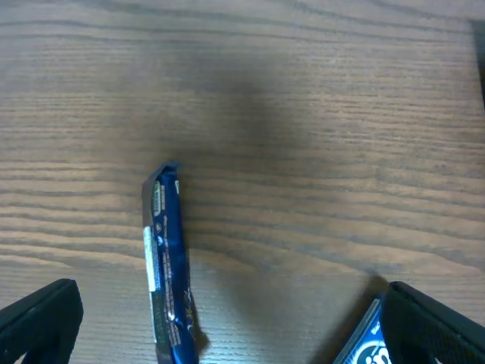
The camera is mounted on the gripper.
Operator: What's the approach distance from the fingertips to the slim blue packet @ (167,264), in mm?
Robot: 96 millimetres
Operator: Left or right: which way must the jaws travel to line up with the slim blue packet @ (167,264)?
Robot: left
